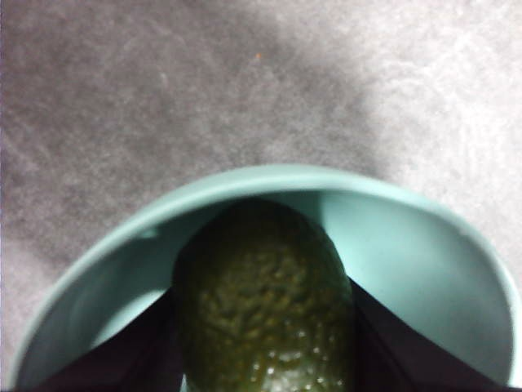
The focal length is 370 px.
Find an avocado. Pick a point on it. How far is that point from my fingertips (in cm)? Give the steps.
Where the fingertips would meet: at (270, 285), depth ≈ 12.3 cm
Avocado: at (265, 303), depth ≈ 7.5 cm
Ahead = object depth - fingertip depth = 7.5 - 12.3 = -4.8 cm
Right of the fingertips ≈ -0.1 cm
Down from the fingertips ≈ -0.8 cm
Total distance = √(ahead² + right² + down²) = √((-4.8)² + (-0.1)² + (-0.8)²) = 4.9 cm
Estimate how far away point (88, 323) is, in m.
0.132
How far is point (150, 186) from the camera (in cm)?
12.5
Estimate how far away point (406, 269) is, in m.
0.139
